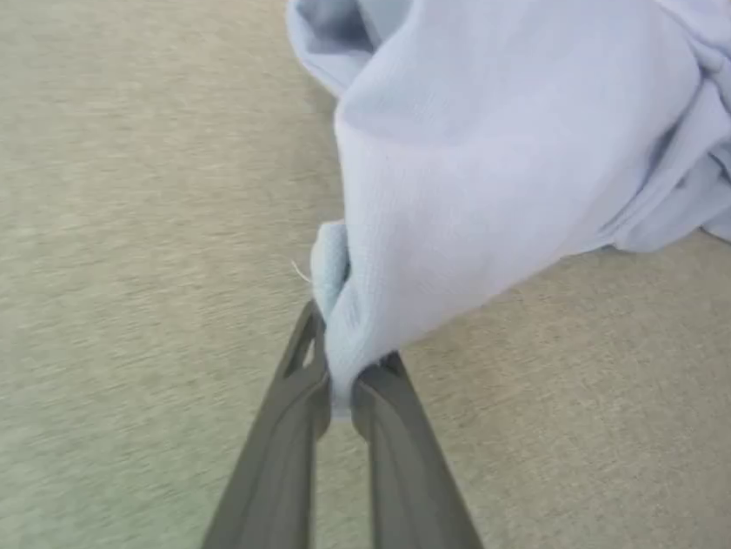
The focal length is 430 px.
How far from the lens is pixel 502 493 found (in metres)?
0.156

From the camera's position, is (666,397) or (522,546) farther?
(666,397)

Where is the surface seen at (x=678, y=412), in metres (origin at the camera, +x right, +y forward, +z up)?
(0.136, 0.188, -0.060)

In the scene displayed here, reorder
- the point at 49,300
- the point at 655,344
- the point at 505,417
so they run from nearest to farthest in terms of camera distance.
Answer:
the point at 49,300 < the point at 505,417 < the point at 655,344

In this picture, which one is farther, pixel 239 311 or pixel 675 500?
pixel 675 500

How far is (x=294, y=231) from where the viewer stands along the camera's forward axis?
16.3cm

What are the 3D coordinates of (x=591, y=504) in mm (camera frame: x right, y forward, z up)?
(85, 166, -87)

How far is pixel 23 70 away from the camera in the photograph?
0.165 metres

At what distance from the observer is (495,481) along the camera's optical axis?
15.7cm

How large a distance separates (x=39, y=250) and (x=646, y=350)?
0.796 feet

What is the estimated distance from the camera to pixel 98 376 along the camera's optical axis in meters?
0.131

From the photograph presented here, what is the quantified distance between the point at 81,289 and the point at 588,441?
19.3cm

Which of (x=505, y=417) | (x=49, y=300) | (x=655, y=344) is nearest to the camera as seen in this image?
(x=49, y=300)

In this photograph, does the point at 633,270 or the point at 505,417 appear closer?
the point at 505,417

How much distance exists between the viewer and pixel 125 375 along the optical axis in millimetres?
133

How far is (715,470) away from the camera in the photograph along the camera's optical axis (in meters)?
0.188

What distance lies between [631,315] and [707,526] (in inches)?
3.57

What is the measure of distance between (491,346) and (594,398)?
5.0 centimetres

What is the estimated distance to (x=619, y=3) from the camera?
108 mm

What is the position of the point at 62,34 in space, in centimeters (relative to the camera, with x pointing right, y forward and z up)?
(-13.5, 17.7, 10.7)

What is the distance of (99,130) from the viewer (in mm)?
160

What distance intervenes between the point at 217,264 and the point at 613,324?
166 millimetres

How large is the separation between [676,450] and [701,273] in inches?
3.55
